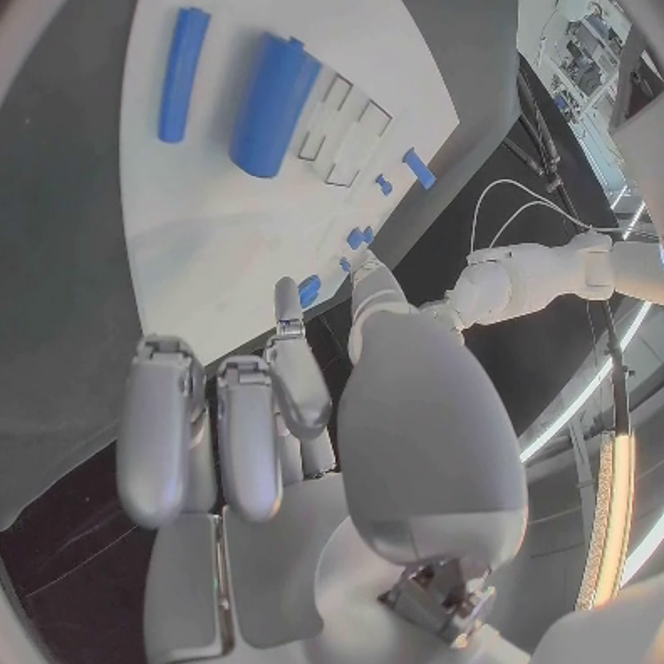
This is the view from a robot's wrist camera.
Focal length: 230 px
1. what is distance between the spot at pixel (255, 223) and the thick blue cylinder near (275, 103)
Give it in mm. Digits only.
109
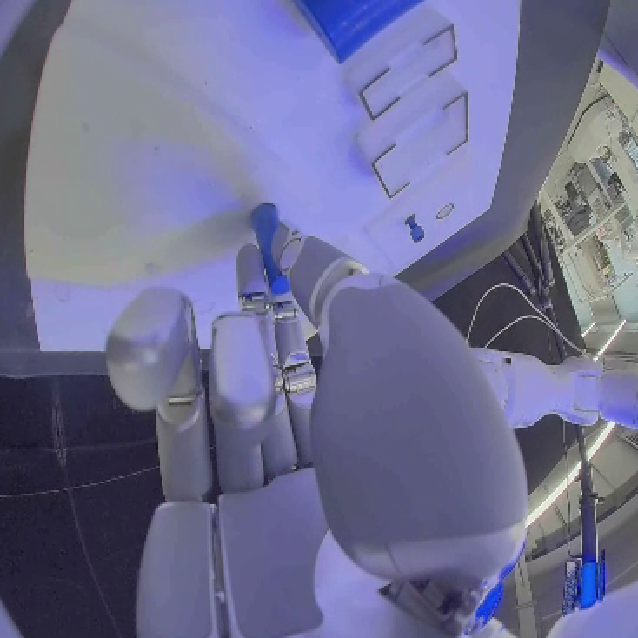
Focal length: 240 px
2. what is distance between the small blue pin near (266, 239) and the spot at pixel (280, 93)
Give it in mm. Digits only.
62
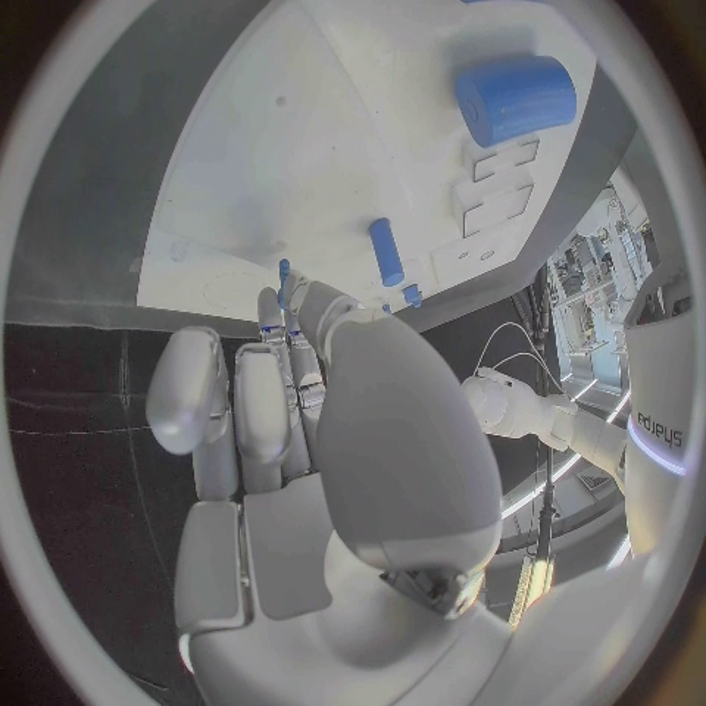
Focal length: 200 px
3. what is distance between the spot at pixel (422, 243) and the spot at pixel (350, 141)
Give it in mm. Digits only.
131
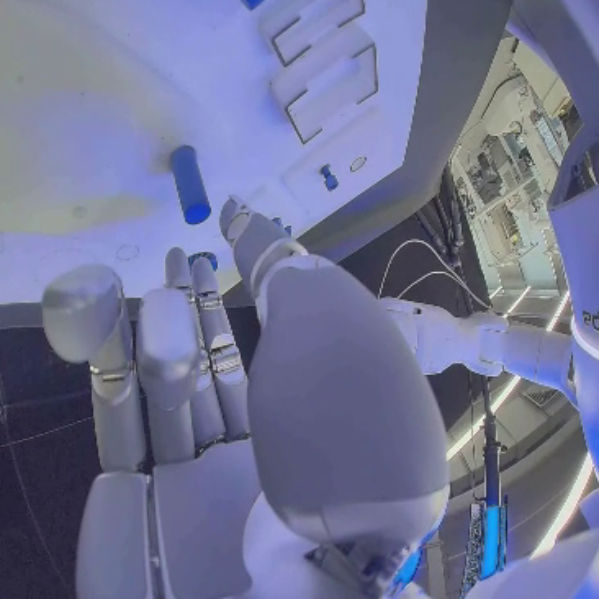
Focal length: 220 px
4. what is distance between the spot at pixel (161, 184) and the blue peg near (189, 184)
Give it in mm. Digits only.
50
